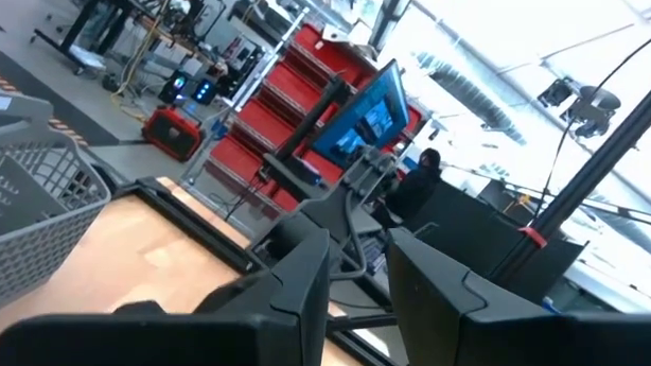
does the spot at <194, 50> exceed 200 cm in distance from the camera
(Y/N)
Y
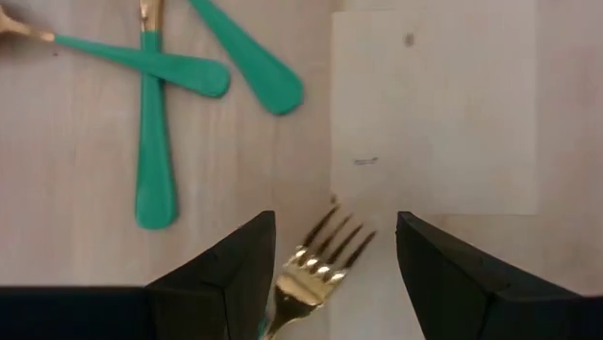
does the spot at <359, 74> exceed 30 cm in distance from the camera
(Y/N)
N
